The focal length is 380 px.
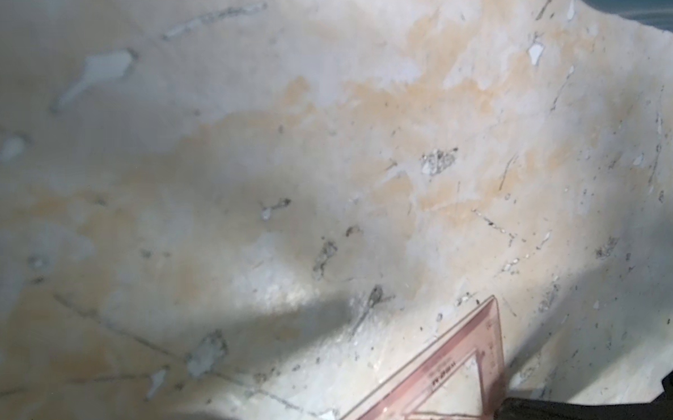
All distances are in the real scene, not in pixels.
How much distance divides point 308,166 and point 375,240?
0.091 feet

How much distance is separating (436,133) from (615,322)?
188mm

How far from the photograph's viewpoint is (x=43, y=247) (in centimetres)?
7.3

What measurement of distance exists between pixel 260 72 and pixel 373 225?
0.04 metres

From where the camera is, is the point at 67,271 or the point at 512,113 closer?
the point at 67,271

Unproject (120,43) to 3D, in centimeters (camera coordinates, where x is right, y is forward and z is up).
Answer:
(-3.6, 7.3, 2.6)

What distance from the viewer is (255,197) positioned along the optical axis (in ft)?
0.29

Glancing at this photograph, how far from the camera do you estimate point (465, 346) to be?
0.441 ft

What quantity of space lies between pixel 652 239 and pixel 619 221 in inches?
2.21

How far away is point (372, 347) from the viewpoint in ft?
0.37

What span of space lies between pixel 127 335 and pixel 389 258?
0.208ft

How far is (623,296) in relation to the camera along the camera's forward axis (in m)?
0.20

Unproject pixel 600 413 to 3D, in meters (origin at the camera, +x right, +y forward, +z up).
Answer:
(0.102, 0.129, -0.074)

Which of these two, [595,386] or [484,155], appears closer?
[484,155]

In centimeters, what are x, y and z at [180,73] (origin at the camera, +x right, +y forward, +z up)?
(-2.8, 7.7, 2.3)

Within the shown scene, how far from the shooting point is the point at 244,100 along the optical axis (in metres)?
0.08

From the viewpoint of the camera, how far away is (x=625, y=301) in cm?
20.3

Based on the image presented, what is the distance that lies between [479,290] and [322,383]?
0.06 m

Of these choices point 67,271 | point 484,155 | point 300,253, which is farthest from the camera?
point 484,155

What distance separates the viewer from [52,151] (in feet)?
0.23

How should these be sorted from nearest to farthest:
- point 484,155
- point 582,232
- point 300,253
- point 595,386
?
1. point 300,253
2. point 484,155
3. point 582,232
4. point 595,386

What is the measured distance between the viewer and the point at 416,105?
103 millimetres

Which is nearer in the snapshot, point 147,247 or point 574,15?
point 147,247
